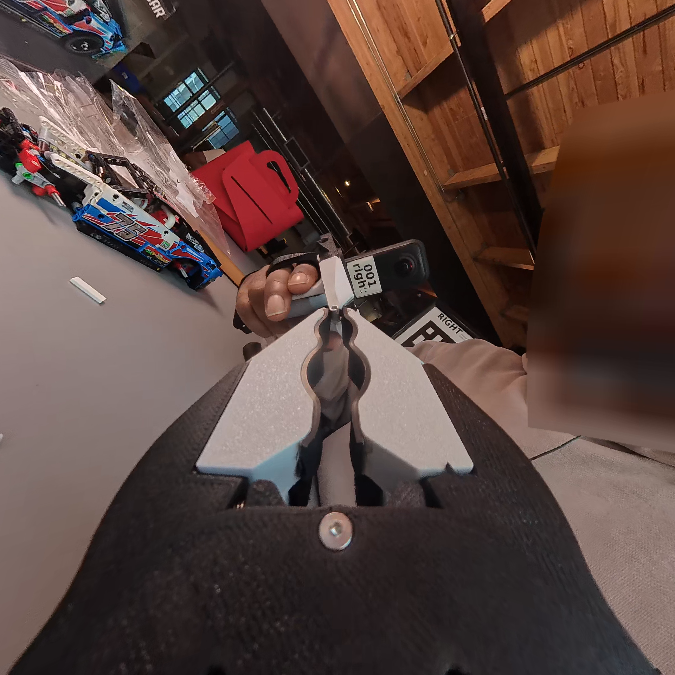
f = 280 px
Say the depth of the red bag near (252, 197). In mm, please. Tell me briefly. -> Looks like 953 millimeters.
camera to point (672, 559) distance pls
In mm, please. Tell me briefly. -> Estimated at 182 millimeters.
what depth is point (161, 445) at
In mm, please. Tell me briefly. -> Approximately 68 millimeters.
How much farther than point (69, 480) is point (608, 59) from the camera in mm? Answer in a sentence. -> Depth difference is 1868 millimeters.
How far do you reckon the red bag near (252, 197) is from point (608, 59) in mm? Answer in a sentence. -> It's about 2850 millimeters.
